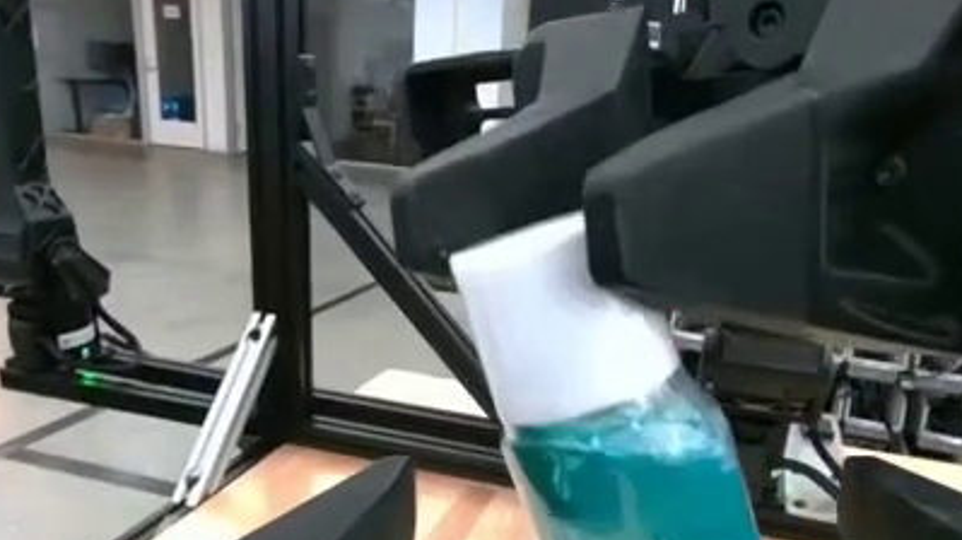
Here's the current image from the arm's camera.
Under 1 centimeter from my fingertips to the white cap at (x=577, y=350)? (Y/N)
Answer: N
